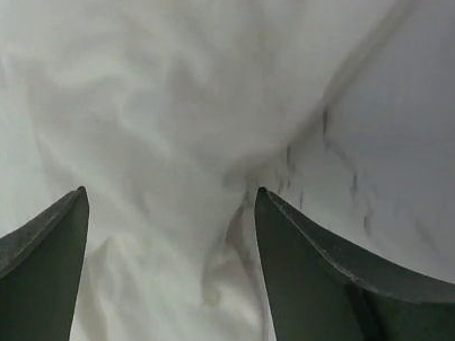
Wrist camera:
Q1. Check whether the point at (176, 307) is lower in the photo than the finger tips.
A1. Yes.

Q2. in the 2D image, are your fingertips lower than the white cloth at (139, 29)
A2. Yes.

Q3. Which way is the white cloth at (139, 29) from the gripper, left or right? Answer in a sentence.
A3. With the gripper as reference, the white cloth sits to the left.

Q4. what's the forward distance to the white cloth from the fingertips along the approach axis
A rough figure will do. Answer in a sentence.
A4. Measured along the approach axis, the fingertips are short of the white cloth by 8 cm.

